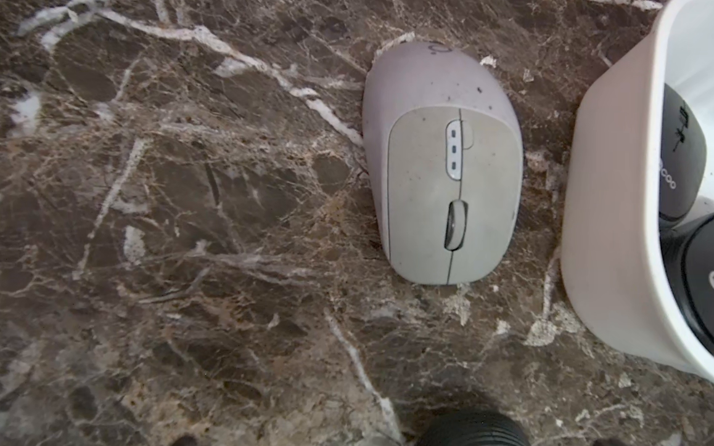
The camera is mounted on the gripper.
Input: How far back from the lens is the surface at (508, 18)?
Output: ~22.3 centimeters
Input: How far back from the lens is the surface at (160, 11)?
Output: ~18.4 centimeters
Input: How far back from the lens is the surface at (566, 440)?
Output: ~18.4 centimeters
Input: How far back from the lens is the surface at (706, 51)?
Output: ~19.4 centimeters
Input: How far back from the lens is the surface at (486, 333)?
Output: ~18.6 centimeters
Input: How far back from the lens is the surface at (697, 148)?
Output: ~20.1 centimeters
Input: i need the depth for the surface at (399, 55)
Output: ~18.4 centimeters
